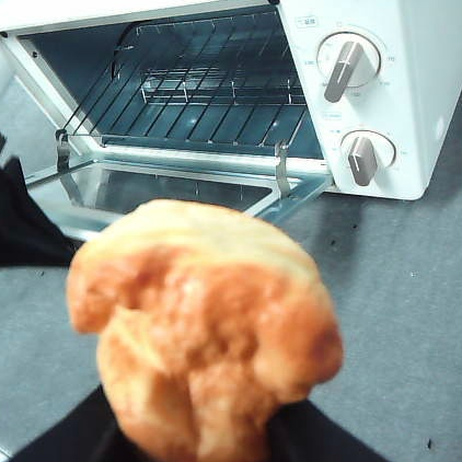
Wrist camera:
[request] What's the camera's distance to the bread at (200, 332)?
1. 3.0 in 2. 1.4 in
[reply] 1.
